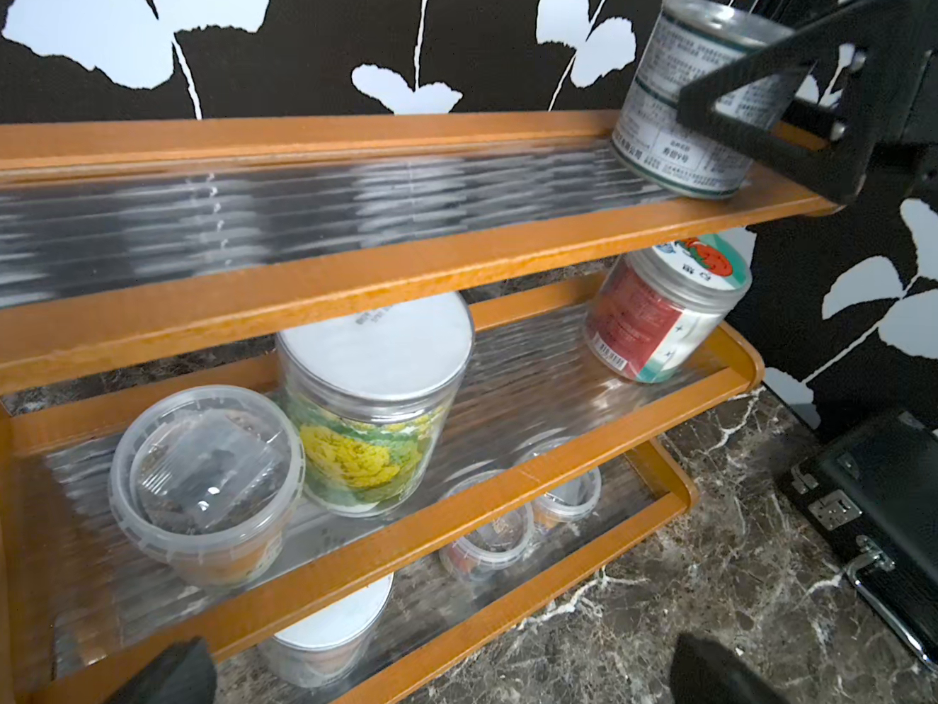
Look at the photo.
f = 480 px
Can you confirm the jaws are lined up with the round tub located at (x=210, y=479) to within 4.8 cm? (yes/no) no
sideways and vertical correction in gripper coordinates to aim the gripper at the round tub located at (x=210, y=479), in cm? left 9.0 cm; down 2.3 cm
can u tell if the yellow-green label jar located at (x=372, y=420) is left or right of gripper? left
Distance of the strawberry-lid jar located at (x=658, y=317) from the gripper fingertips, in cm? 28.5 cm
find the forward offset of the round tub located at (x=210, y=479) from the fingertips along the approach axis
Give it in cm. 8.8 cm
